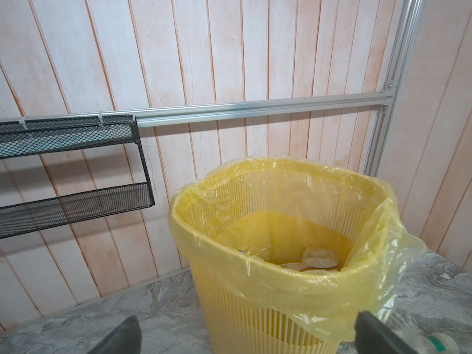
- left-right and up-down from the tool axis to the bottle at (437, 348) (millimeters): right: 312, then down: 280
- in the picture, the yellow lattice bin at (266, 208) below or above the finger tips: above
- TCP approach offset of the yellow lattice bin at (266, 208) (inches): 12.3
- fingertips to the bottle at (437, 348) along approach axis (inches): 6.1
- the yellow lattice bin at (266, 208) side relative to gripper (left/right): right
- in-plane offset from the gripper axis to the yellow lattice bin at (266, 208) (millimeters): right: 34, then down: 122
